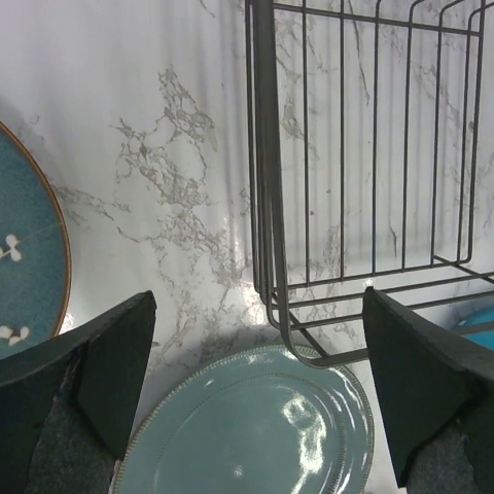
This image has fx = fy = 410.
Determine the left-right offset of the rack @ <393, 164> from the fingertips.
11.6 centimeters right

With 0.8 centimeters more along my pointing direction, would I still be short of the plate @ <260, 422>? Answer yes or no.
yes

How far to go forward till I'm level with the rack @ <393, 164>?
19.5 centimeters

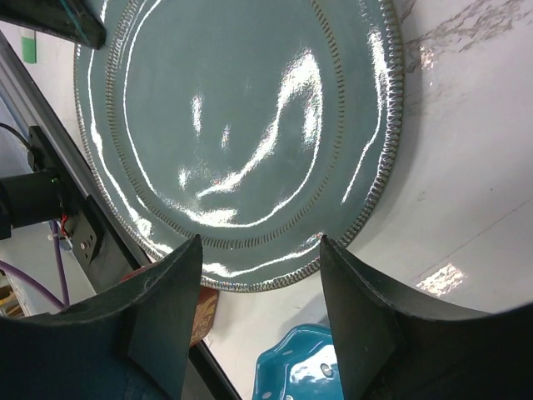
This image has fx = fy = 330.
Determine the left-right offset of the grey-green plate @ <241, 120> from the fingertips.
1.1 centimeters left

With 10 centimeters more along my pointing direction, would I still be short of the grey-green plate @ <241, 120>? Answer yes or no.
no

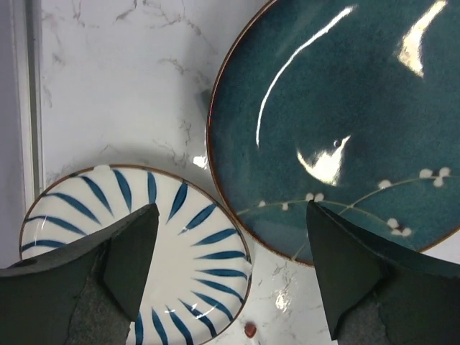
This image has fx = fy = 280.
Determine the left-right offset of the plate @ <198, 280> from the fingertips.
3.1 centimeters left

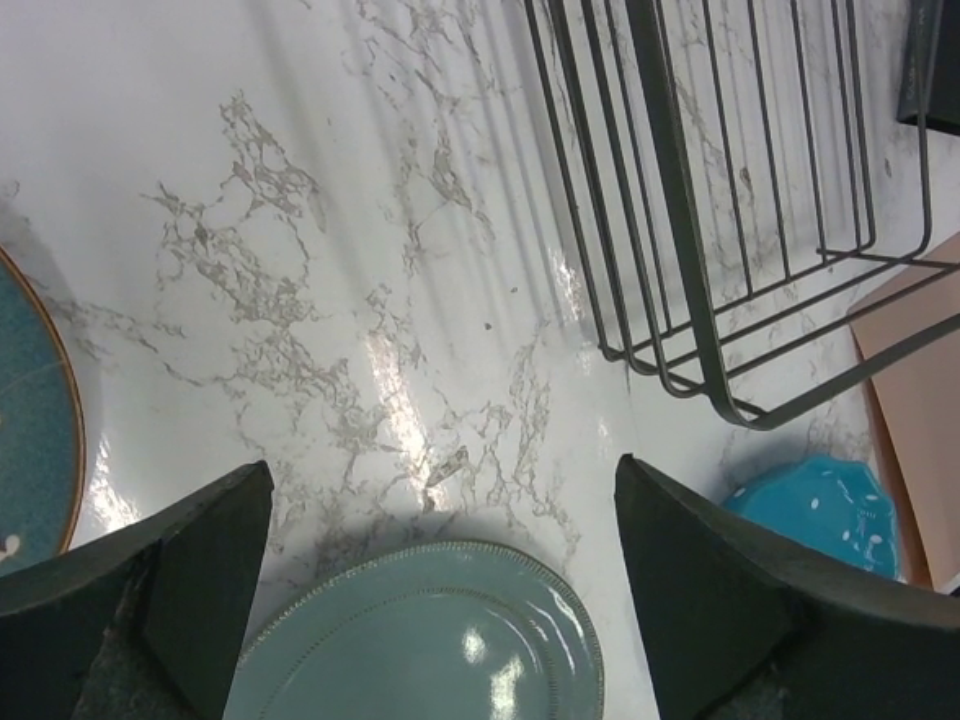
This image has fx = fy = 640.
Determine the left-right offset of the rack @ <719, 180> from the fingertips.
15.6 centimeters right

